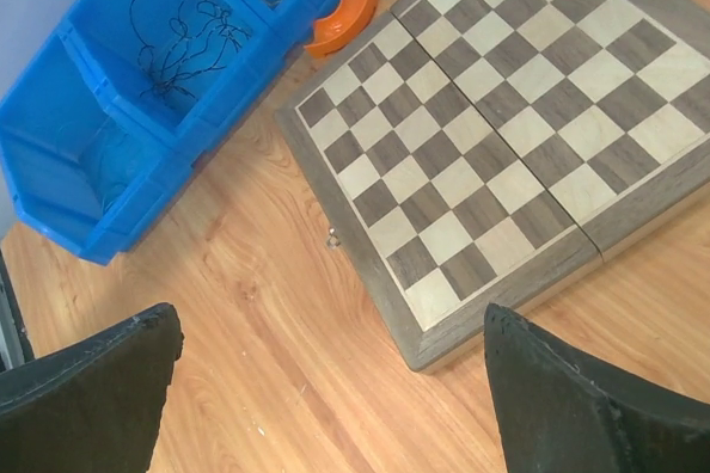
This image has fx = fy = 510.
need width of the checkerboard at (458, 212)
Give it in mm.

119

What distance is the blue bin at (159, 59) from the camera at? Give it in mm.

651

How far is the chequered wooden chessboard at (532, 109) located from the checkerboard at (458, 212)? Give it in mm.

89

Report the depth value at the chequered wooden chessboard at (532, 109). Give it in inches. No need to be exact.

14

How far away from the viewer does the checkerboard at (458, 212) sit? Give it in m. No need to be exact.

0.37

